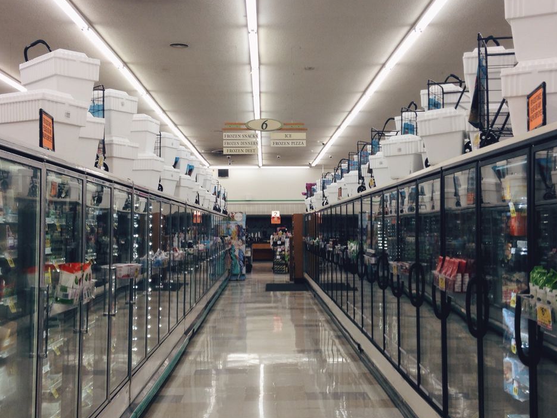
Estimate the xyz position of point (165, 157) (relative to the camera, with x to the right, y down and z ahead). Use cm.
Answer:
(-148, -67, 716)

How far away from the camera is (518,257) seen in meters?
2.68

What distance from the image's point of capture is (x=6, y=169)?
2472 millimetres

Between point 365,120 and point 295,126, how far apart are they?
2.74 meters

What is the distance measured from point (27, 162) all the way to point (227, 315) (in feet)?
24.8

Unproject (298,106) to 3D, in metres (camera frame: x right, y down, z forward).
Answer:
(0.46, -2.38, 12.83)

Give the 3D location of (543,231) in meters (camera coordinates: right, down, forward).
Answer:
(1.18, 0.10, 2.44)

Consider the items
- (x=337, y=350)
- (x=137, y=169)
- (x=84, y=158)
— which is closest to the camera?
(x=84, y=158)

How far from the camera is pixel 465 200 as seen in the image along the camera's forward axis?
3321 millimetres

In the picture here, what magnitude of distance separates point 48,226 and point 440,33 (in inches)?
275

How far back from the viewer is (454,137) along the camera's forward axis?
391 centimetres

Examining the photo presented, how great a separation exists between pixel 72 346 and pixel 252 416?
1713 millimetres

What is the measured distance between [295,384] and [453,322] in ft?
6.97

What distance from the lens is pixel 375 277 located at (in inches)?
230

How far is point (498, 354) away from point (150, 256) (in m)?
3.52

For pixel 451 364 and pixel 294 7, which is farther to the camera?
pixel 294 7

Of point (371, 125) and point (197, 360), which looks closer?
point (197, 360)

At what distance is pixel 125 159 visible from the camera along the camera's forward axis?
4.89 m

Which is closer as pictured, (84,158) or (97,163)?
(84,158)

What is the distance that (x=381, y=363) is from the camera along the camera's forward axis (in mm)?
5317

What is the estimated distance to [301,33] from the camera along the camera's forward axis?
8.32 metres

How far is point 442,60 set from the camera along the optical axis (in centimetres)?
934

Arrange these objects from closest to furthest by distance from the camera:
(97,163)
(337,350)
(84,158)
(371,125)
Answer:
(84,158), (97,163), (337,350), (371,125)
